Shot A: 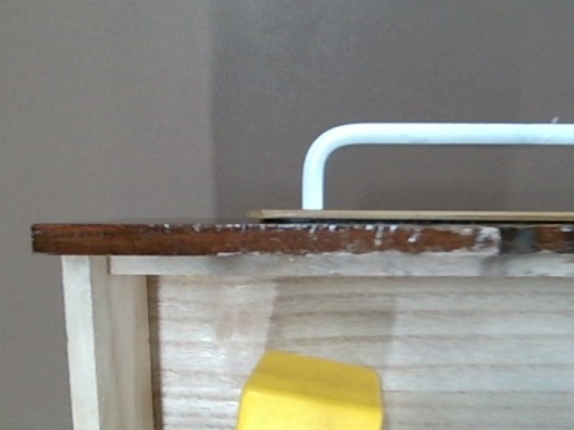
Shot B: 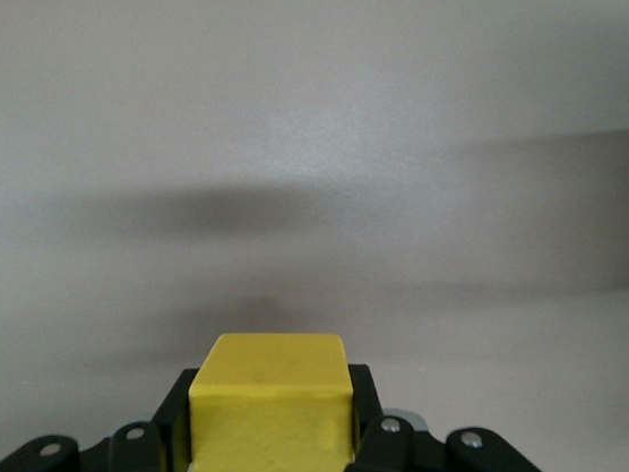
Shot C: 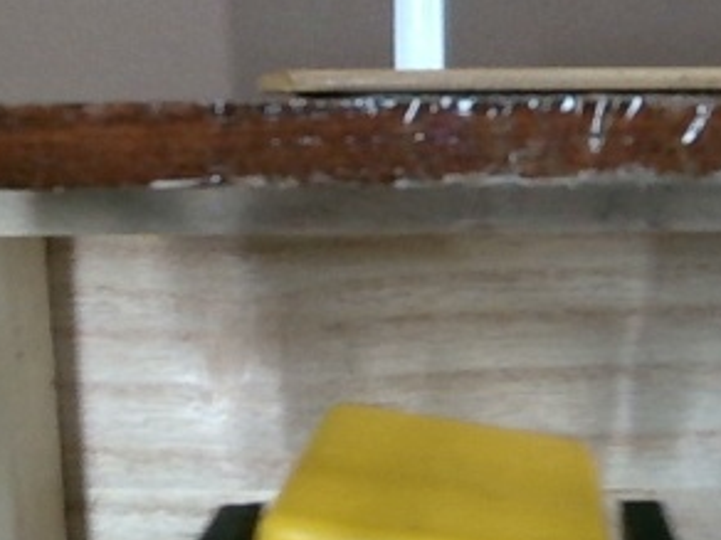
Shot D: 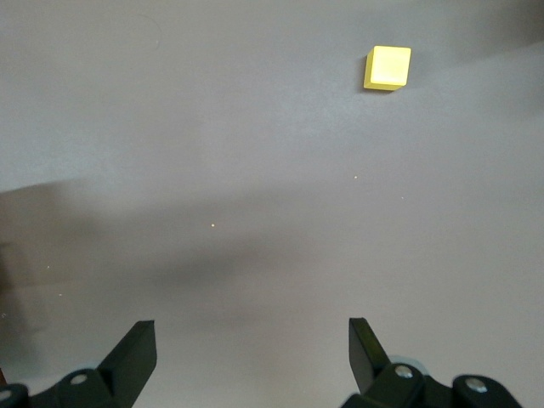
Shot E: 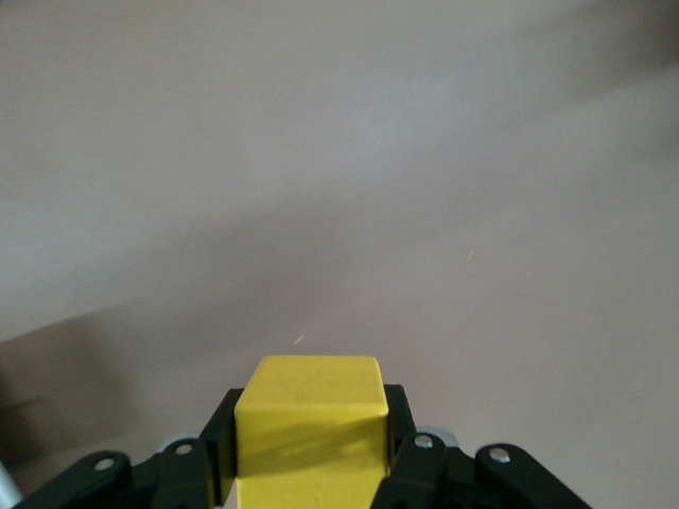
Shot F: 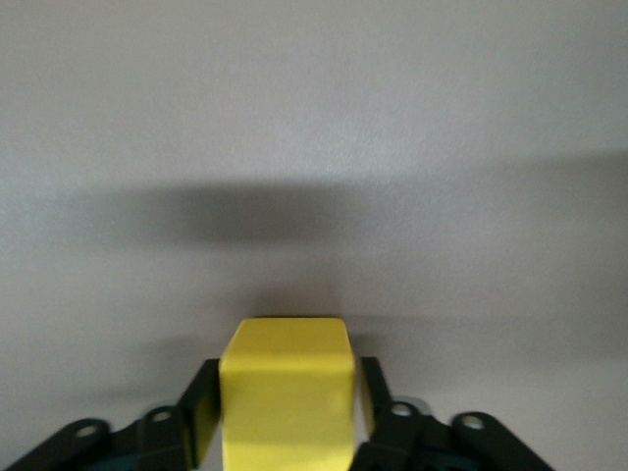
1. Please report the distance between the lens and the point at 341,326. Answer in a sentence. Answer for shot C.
The camera is separated from the point at 341,326 by 7.0 in.
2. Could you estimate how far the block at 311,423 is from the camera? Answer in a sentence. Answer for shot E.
The estimated depth of the block at 311,423 from the camera is 5.2 in.
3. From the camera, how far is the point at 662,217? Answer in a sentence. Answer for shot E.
The camera sees the point at 662,217 at a depth of 20.0 in.
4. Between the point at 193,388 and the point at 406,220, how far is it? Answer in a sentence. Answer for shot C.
In the real scene, the point at 406,220 and the point at 193,388 are separated by 2.7 in, point to point.
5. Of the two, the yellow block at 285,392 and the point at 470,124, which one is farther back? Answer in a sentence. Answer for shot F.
Between the yellow block at 285,392 and the point at 470,124, the more distant from the lens is the point at 470,124.
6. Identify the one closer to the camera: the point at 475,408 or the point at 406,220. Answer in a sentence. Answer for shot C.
When the point at 475,408 and the point at 406,220 are compared by distance to the camera, the closer is the point at 406,220.
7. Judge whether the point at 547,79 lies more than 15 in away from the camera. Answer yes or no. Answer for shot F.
No
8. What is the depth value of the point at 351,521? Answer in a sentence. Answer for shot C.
The picture puts the point at 351,521 at a depth of 5.2 in.
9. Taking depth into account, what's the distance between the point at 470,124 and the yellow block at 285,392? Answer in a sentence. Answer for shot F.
The distance from the point at 470,124 to the yellow block at 285,392 is 5.3 in.
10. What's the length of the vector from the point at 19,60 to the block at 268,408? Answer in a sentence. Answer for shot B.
A straight line from the point at 19,60 to the block at 268,408 would be 9.8 in long.
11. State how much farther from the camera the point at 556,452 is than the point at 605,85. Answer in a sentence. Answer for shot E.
The point at 556,452 is more remote from the camera than the point at 605,85 by 4.4 in.
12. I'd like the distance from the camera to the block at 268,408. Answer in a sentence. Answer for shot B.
The block at 268,408 sits 5.2 in from the camera.
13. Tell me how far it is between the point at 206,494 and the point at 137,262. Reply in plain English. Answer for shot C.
Straight-line distance, the point at 206,494 to the point at 137,262: 1.8 in.
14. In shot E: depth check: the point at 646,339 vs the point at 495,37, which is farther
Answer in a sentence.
From the camera's viewpoint, the farther of the point at 646,339 and the point at 495,37 is the point at 646,339.
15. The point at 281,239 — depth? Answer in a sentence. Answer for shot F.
Seen from the camera, the point at 281,239 lies at a depth of 6.7 in.
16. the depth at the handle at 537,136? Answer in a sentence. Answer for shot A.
From the lens, the handle at 537,136 is about 7.6 in away.
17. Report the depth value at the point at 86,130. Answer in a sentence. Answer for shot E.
From the lens, the point at 86,130 is about 18.6 in away.
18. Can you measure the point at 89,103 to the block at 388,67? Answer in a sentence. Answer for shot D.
The direct distance between the point at 89,103 and the block at 388,67 works out to 17.9 in.
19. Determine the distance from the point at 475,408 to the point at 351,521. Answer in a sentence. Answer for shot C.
From the point at 475,408 to the point at 351,521 it is 2.0 in.
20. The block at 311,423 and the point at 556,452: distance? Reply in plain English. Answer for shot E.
Straight-line distance, the block at 311,423 to the point at 556,452: 23.5 in.
